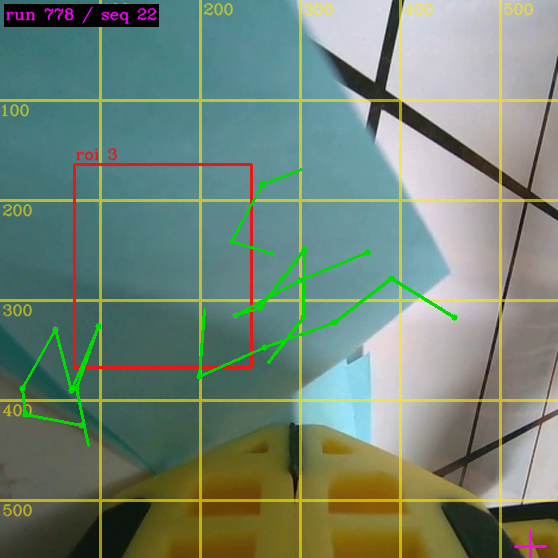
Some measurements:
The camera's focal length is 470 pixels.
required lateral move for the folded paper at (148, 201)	Left.
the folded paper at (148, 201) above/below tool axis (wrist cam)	Up: 2.1 inches.
